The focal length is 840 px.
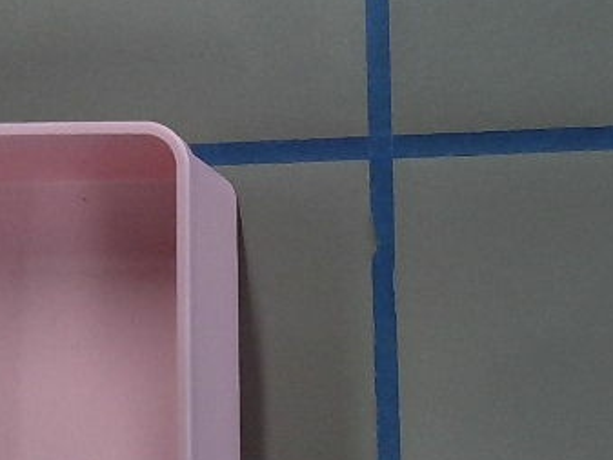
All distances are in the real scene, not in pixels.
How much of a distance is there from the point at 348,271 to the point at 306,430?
7.0 cm

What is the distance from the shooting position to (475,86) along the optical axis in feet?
1.172

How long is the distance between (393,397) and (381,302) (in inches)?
1.59

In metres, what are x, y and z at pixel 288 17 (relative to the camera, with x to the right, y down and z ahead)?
(-0.008, -0.094, 0.369)

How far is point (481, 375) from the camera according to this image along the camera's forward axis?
1.170ft

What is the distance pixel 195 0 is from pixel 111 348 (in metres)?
0.159

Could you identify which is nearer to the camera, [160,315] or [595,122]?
[595,122]

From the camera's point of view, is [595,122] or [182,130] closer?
[595,122]

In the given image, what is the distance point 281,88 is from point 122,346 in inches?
5.25

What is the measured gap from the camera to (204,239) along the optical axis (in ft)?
0.965

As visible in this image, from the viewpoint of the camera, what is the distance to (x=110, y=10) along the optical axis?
0.380 metres

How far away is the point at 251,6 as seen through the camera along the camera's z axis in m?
0.371

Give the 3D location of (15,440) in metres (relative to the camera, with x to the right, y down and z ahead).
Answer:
(-0.128, 0.093, 0.381)

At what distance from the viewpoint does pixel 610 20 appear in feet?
1.147

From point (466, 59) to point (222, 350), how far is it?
6.29 inches

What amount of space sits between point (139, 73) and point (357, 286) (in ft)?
0.447

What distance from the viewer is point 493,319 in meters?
0.356

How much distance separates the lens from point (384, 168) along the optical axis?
1.190ft

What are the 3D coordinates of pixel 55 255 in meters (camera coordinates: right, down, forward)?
(-0.112, 0.011, 0.380)

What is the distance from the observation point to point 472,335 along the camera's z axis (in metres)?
0.357
